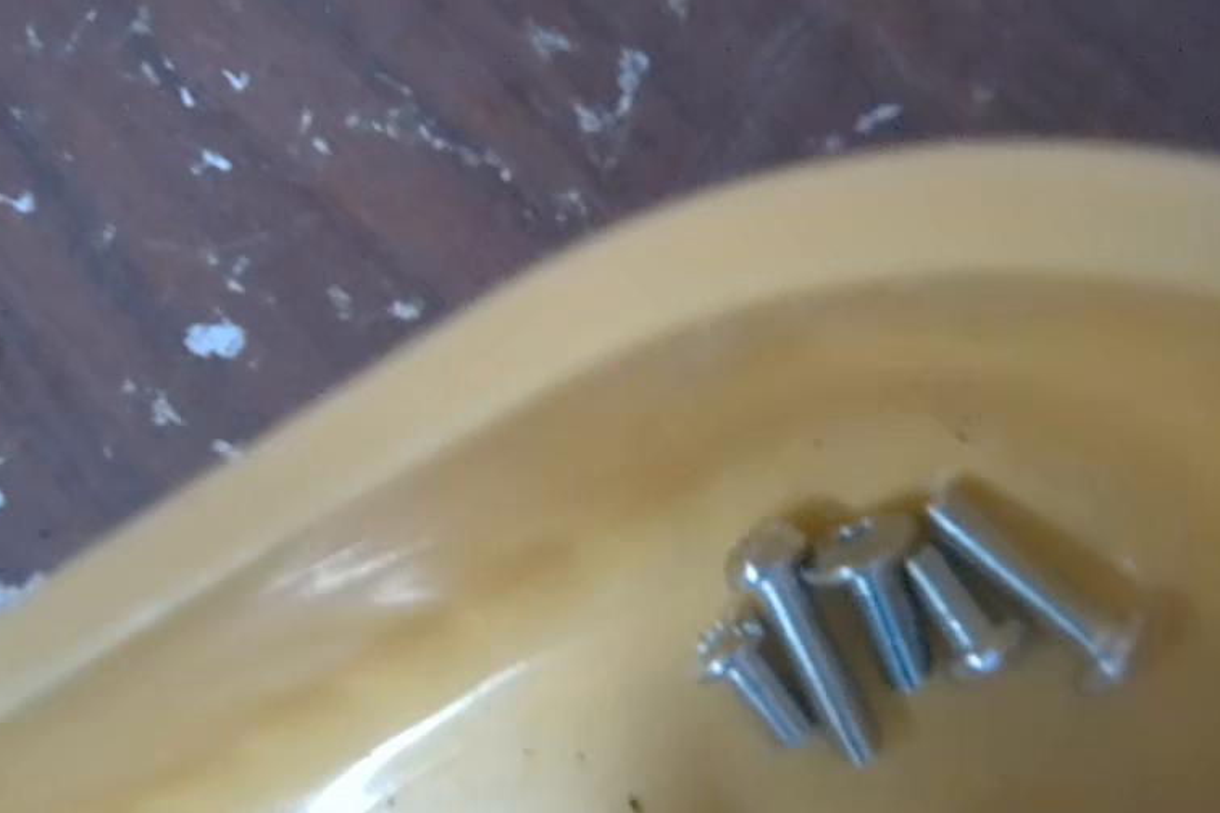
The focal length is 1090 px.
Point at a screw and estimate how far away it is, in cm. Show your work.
Location: (765, 568)
Opposite edges: (755, 527), (837, 749)
Span in pixels = sqrt((837 - 755)**2 + (749 - 527)**2) = 237 px
Real span ~ 2.3 cm
Distance from the camera = focal length * real span / span in pixels = 1090 * 2.3 / 237 = 10.6 cm
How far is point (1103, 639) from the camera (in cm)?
10.9
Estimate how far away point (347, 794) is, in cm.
12.8
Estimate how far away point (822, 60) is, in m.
0.116
